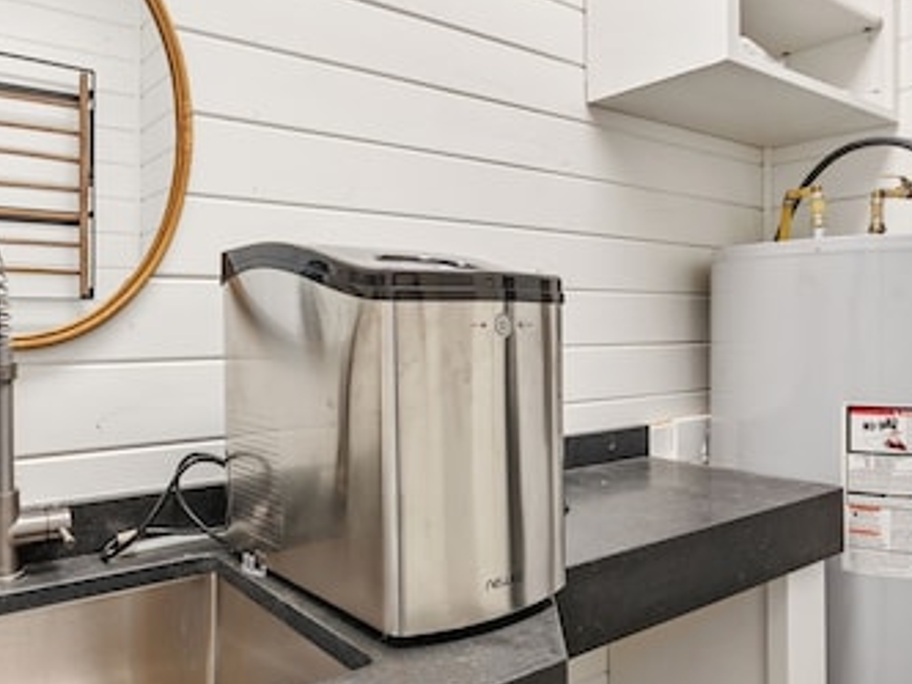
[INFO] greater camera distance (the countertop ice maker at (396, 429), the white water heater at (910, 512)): the white water heater
